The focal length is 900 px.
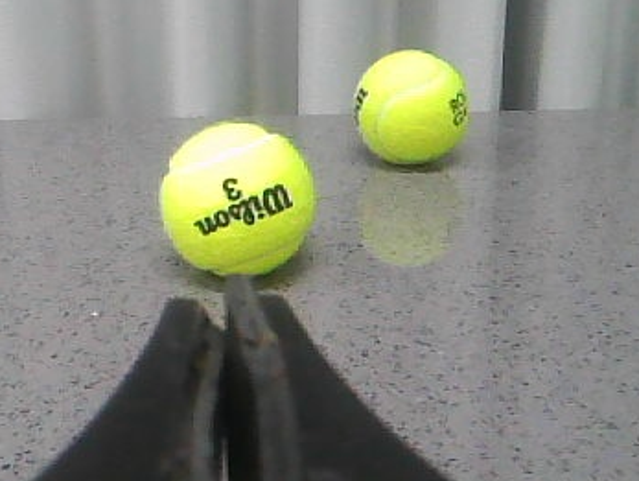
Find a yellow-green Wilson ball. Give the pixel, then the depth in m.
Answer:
(236, 198), 0.370 m

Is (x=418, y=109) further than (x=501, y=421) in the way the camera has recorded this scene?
Yes

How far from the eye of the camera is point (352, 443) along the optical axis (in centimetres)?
8.0

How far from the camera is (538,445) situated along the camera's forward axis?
0.299m

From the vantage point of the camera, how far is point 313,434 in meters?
0.081

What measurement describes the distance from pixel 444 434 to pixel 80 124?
435 mm

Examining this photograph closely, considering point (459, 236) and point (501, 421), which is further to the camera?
point (459, 236)

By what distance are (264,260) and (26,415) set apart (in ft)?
0.403

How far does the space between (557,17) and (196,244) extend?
1.301 feet

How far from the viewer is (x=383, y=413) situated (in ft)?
1.019

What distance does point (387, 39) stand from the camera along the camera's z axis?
0.676 meters

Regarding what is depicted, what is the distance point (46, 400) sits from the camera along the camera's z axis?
1.025 ft

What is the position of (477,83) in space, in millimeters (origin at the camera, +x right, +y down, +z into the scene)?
(116, -115, 673)

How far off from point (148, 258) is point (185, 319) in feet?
1.064

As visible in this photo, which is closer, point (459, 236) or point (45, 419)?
point (45, 419)

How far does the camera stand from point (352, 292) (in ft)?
1.295

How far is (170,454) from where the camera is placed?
7.6 cm

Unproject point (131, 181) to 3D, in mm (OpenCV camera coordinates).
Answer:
(-112, -35, 530)
